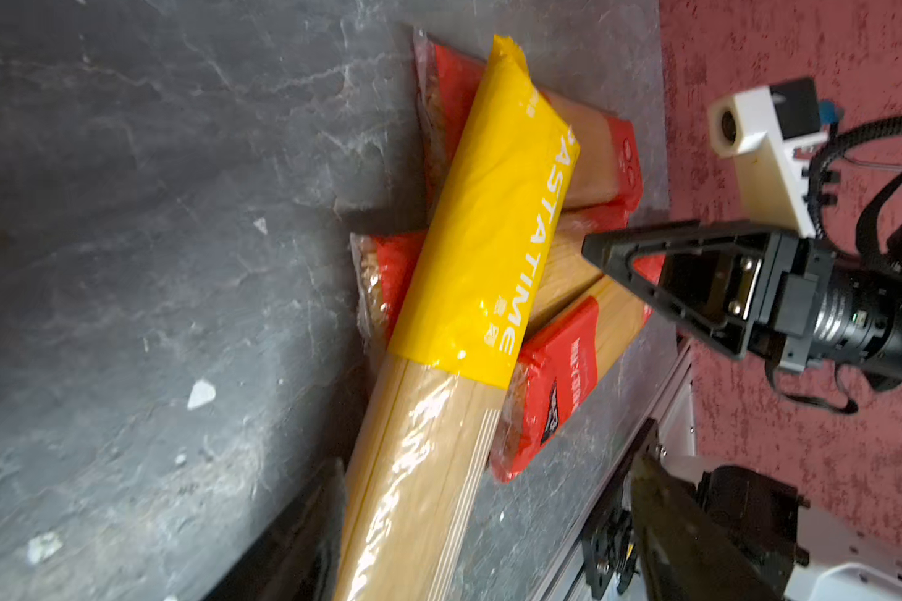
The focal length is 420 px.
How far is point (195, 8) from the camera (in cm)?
14.5
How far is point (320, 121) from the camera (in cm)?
18.3
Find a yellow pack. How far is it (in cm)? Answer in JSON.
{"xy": [482, 260], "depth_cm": 19.3}
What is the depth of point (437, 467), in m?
0.182
